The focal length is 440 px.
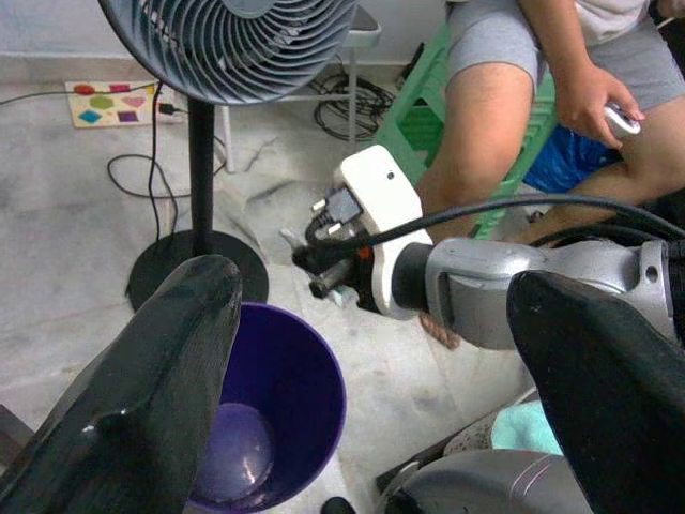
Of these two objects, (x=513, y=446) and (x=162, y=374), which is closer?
(x=162, y=374)

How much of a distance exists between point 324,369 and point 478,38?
0.611 meters

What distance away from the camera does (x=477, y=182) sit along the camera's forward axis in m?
0.699

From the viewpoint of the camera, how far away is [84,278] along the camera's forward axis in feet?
2.853

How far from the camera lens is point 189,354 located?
0.068 m

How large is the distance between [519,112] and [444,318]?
55.6 cm

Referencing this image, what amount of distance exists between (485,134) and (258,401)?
23.86 inches

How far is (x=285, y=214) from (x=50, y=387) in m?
0.604

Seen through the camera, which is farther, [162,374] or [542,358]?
[542,358]

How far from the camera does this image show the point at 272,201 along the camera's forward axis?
1116 mm

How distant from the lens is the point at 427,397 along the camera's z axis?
3.061 feet

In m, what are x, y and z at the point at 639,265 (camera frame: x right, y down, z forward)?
(0.140, 0.004, 0.206)

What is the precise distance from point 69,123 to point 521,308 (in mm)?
1275

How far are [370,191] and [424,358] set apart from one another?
788mm

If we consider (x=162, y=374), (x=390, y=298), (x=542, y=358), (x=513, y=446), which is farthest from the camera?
(x=513, y=446)

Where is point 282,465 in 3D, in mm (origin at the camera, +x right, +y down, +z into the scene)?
(-106, 345, 716)

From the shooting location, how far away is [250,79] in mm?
474

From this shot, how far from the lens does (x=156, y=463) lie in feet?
0.198

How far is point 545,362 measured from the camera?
8.7 cm

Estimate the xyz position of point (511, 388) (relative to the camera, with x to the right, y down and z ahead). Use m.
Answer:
(0.387, 0.308, 1.015)

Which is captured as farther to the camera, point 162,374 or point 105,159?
point 105,159

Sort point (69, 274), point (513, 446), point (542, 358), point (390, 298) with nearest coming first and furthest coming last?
1. point (542, 358)
2. point (390, 298)
3. point (513, 446)
4. point (69, 274)

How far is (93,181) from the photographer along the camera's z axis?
1.002 metres
